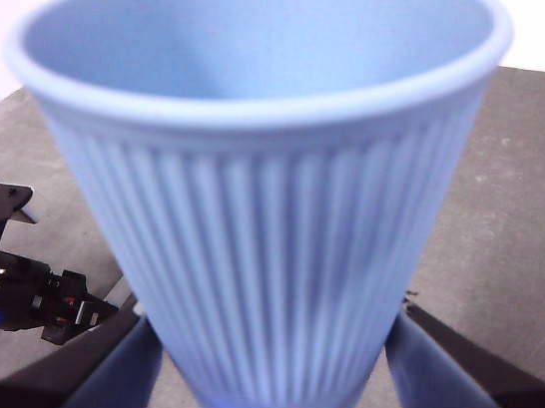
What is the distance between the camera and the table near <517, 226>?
Approx. 19.4 inches
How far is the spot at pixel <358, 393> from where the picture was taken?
Approx. 4.5 inches
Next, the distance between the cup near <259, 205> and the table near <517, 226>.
Approx. 20.1 inches
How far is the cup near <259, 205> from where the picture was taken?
Approx. 2.3 inches
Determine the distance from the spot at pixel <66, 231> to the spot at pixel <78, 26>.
Approx. 21.6 inches
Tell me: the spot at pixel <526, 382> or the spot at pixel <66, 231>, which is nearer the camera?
The spot at pixel <526, 382>
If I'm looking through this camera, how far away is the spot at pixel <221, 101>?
Approx. 4.5 inches
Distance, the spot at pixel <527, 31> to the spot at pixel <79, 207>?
Approx. 26.4 inches
